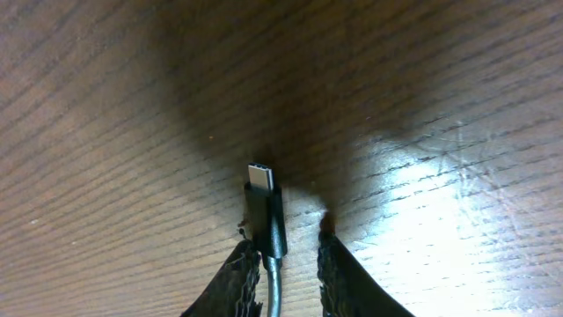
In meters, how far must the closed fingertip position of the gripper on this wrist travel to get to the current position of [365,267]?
0.030

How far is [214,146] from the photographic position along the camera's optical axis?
8.3cm

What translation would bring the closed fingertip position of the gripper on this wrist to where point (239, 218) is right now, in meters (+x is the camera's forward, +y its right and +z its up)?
(0.001, -0.013, 0.014)

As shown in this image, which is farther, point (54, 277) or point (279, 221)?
point (54, 277)

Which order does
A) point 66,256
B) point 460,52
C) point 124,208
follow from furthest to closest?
point 66,256, point 124,208, point 460,52

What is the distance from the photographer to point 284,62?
6.8 centimetres

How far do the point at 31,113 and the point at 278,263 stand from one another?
0.308ft

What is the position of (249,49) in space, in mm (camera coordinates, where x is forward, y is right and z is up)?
(68, -7, 26)

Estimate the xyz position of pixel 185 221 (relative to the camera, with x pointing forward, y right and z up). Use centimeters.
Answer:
(10.2, -3.3, -2.3)

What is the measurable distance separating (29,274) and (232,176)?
5.21 inches

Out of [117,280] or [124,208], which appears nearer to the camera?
[124,208]

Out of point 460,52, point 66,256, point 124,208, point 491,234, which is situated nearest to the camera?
point 460,52

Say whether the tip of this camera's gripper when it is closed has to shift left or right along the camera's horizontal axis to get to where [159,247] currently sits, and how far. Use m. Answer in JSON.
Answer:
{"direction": "left", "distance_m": 0.047}

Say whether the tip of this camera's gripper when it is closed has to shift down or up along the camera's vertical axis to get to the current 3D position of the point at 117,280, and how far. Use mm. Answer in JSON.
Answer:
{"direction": "down", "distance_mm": 21}

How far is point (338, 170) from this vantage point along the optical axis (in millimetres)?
80

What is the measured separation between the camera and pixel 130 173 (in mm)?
95

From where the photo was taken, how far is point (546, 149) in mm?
67

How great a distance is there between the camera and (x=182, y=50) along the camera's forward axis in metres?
0.071

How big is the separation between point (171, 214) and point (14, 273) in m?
0.110

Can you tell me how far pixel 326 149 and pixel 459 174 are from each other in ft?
0.116

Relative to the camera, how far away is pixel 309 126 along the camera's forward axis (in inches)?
2.95

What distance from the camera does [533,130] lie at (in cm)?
6.6

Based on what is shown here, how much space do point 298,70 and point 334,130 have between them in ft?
0.059

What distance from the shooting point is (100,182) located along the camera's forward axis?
99 millimetres

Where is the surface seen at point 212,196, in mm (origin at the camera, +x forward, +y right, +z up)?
(93, -22, -13)

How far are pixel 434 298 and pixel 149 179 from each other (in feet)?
0.349

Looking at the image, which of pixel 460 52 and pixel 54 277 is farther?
pixel 54 277
